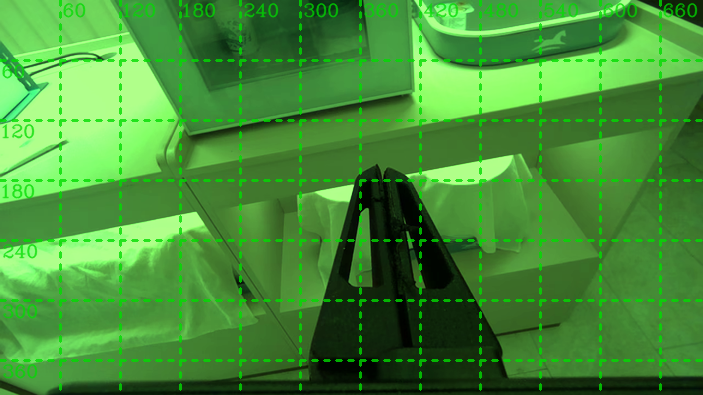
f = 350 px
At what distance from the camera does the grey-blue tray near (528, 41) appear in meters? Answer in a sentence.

The depth of the grey-blue tray near (528, 41) is 0.594 m.

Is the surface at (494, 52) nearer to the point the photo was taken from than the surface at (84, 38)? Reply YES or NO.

YES

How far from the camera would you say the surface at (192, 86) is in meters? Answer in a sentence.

The surface at (192, 86) is at a depth of 0.532 m.

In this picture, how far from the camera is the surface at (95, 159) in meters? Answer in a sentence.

The depth of the surface at (95, 159) is 0.602 m.

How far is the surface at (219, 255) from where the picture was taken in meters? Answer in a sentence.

The camera is separated from the surface at (219, 255) by 0.875 m.

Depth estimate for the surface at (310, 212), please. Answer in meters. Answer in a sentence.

The surface at (310, 212) is at a depth of 0.900 m.

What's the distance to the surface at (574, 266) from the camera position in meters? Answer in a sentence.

Measured from the camera, the surface at (574, 266) is 0.888 m away.

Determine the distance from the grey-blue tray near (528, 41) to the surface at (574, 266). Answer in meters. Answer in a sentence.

The actual distance between the grey-blue tray near (528, 41) and the surface at (574, 266) is close to 0.586 m.

